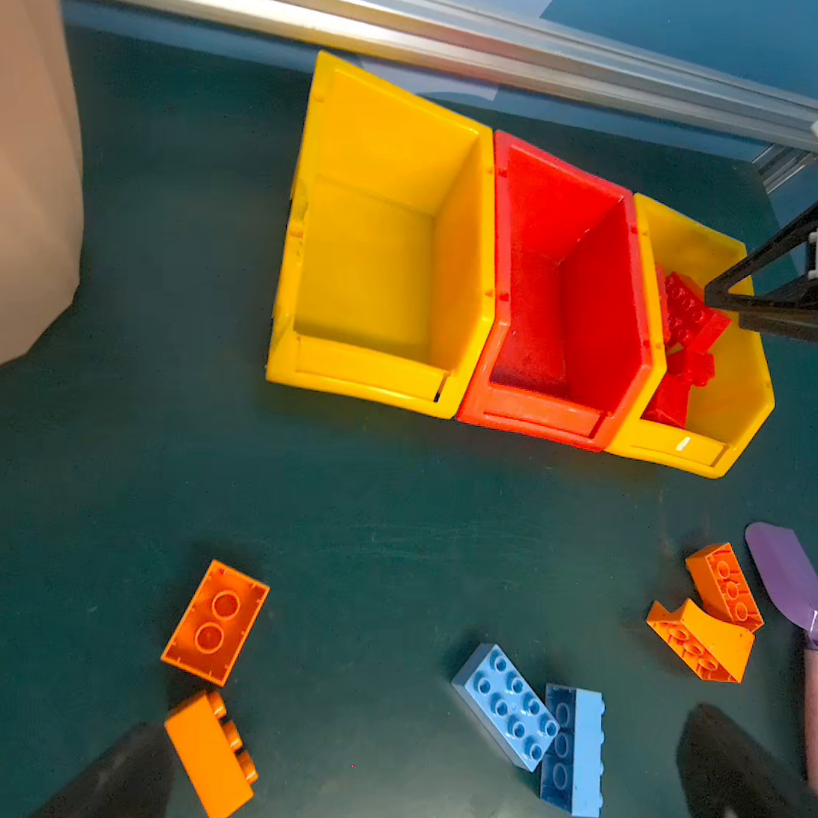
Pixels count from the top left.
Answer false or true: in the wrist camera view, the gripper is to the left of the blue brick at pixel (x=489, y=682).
True.
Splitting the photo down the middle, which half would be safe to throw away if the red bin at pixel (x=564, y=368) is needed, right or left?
Left.
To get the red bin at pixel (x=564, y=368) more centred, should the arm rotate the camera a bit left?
No.
